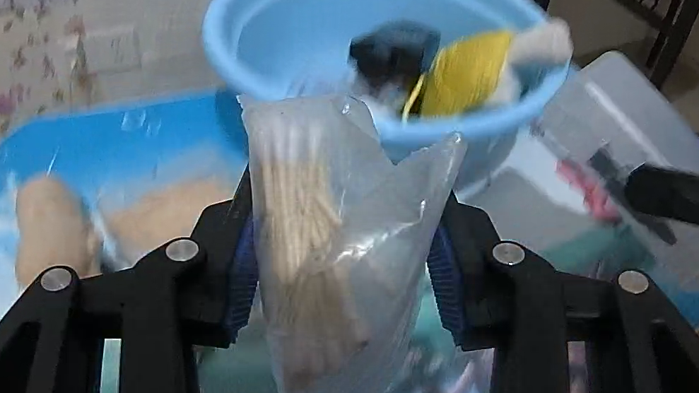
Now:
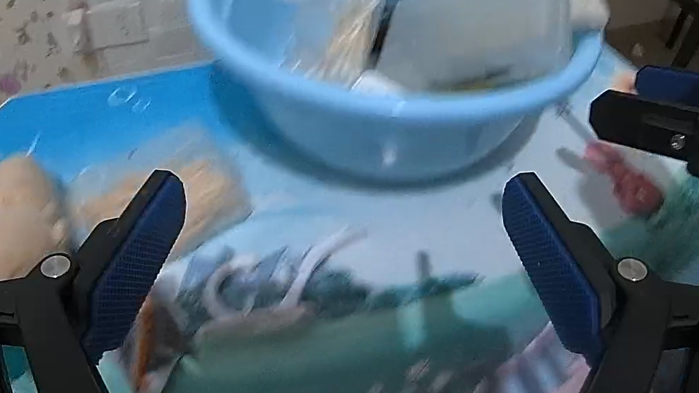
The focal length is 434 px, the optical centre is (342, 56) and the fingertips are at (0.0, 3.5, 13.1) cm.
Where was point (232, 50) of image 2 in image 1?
[246, 81]
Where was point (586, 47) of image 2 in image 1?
[553, 76]
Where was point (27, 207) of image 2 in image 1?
[60, 222]
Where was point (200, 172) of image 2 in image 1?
[218, 189]
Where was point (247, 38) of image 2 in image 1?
[256, 69]
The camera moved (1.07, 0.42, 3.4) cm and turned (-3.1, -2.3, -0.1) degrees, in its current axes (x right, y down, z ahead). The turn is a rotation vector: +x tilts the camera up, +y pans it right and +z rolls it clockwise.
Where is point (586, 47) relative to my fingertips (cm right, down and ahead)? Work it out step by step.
In image 1: (553, 76)
Lens distortion: too large to triangulate
Estimated depth ≈ 20.4 cm
Right of the camera ≈ 12.9 cm
Down from the camera ≈ -0.5 cm
Offset = (right, down, depth) - fingertips = (12.9, -0.5, 20.4) - (0.0, 3.5, 13.1) = (12.9, -4.0, 7.3) cm
Between the fingers? no
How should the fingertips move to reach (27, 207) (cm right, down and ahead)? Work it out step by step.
In image 1: (60, 222)
Lens distortion: too large to triangulate
Estimated depth ≈ 16.0 cm
Right of the camera ≈ -15.3 cm
Down from the camera ≈ 7.3 cm
Offset = (right, down, depth) - fingertips = (-15.3, 7.3, 16.0) - (0.0, 3.5, 13.1) = (-15.3, 3.8, 2.9) cm
Between the fingers? no
